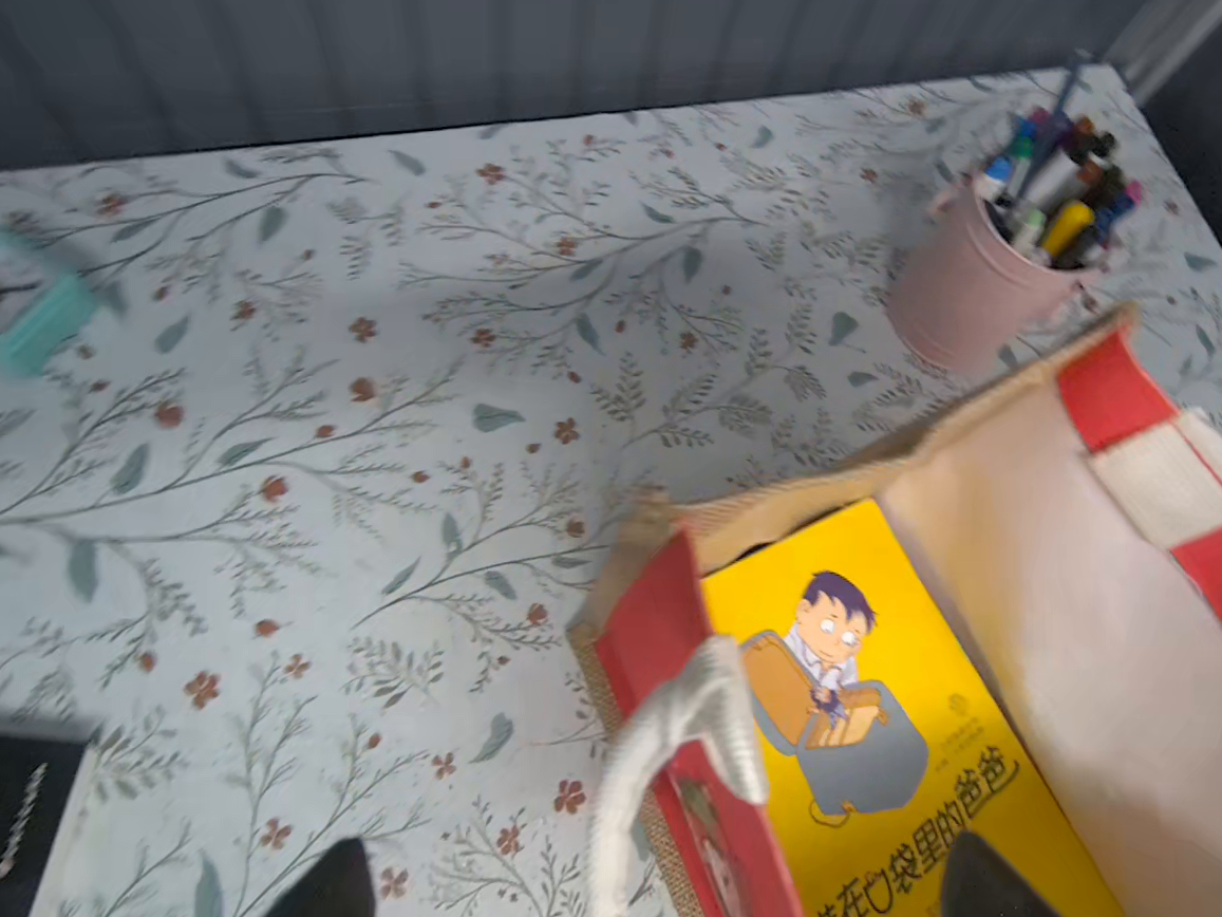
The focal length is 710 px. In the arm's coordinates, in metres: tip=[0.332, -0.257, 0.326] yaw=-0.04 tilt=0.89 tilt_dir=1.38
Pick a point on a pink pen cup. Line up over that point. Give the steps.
Pink pen cup: at (972, 291)
Going straight down, the gripper lands at: (540, 816)
Offset right in the image ≈ 0.254 m
Offset up in the image ≈ 0.287 m
Image right, in the arm's axes = (cos(yaw), sin(yaw)) = (cos(-0.04), sin(-0.04)) = (0.999, -0.040)
Image up, in the arm's axes = (-sin(yaw), cos(yaw)) = (0.040, 0.999)
Move = offset right · image right + offset up · image up = 0.254 · (0.999, -0.040) + 0.287 · (0.040, 0.999) = (0.265, 0.277) m
Goal = tip + move = (0.332, -0.257) + (0.265, 0.277) = (0.597, 0.020) m
Length of the move = √(0.265² + 0.277²) = 0.383 m
Lined up already (within 0.02 m)? 0.383 ≥ 0.02, so no
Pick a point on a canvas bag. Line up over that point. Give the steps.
Canvas bag: at (1106, 563)
Going straight down, the gripper lands at: (540, 816)
Offset right in the image ≈ 0.204 m
Offset up in the image ≈ 0.086 m
Image right, in the arm's axes = (cos(yaw), sin(yaw)) = (cos(-0.04), sin(-0.04)) = (0.999, -0.040)
Image up, in the arm's axes = (-sin(yaw), cos(yaw)) = (0.040, 0.999)
Move = offset right · image right + offset up · image up = 0.204 · (0.999, -0.040) + 0.086 · (0.040, 0.999) = (0.207, 0.078) m
Goal = tip + move = (0.332, -0.257) + (0.207, 0.078) = (0.539, -0.179) m
Length of the move = √(0.207² + 0.078²) = 0.221 m
Lined up already (within 0.02 m)? 0.221 ≥ 0.02, so no
